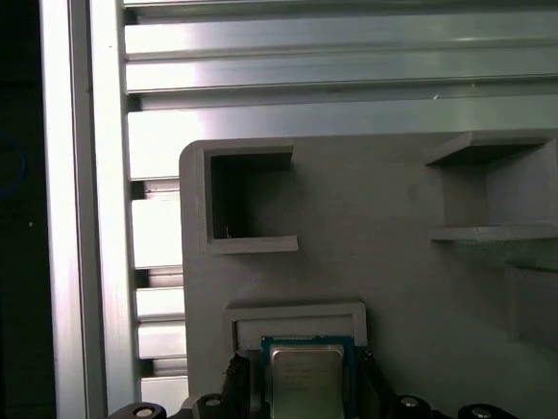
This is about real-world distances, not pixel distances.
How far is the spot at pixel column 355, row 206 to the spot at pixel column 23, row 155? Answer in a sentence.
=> That's roughly 113.2cm.
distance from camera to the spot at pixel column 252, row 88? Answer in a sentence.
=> I'd estimate 17.7cm.
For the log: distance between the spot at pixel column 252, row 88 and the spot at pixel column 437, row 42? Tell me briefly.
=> Just about 9.0cm.
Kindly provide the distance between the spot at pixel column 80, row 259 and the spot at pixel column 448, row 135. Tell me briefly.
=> Straight line: 17.5cm.
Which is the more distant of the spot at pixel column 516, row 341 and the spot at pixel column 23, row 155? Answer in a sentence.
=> The spot at pixel column 23, row 155 is the farther one.
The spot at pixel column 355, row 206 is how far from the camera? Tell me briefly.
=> Close to 16.7cm.
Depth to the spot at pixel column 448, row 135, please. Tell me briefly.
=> Depth: 17.0cm.
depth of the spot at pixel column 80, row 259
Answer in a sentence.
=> That's 17.0cm.
